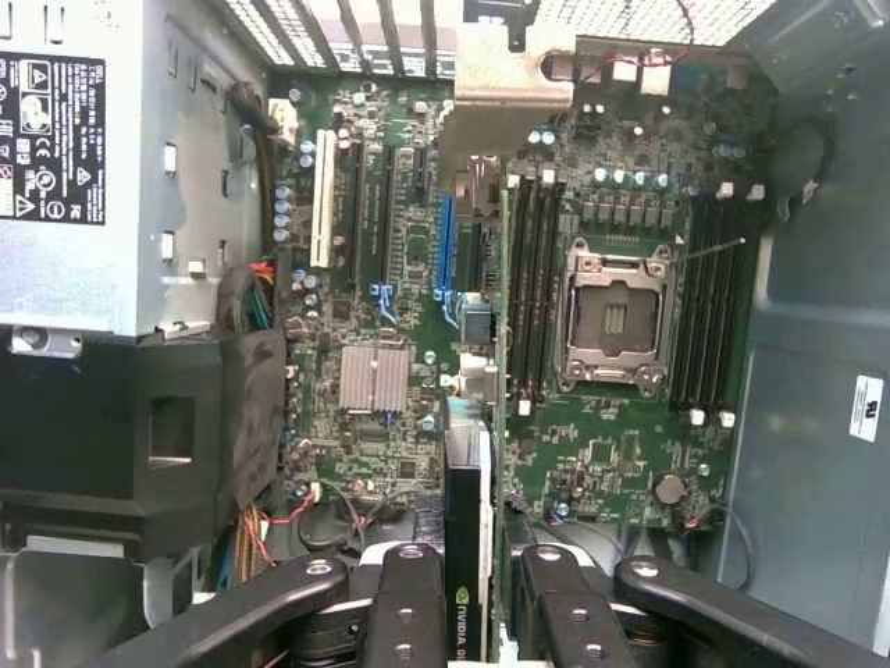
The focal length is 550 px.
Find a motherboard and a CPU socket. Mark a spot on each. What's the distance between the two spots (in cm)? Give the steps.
Motherboard: at (629, 215), depth ≈ 35.7 cm
CPU socket: at (616, 305), depth ≈ 36.2 cm
Difference across the image ≈ 5.9 cm
Depth difference = 36.2 - 35.7 = 0.5 cm
Distance = √(difference across the image² + depth difference²) = √(5.9² + 0.5²) = 5.9 cm
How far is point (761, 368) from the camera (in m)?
0.351
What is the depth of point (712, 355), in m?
0.366
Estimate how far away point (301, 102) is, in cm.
35.2
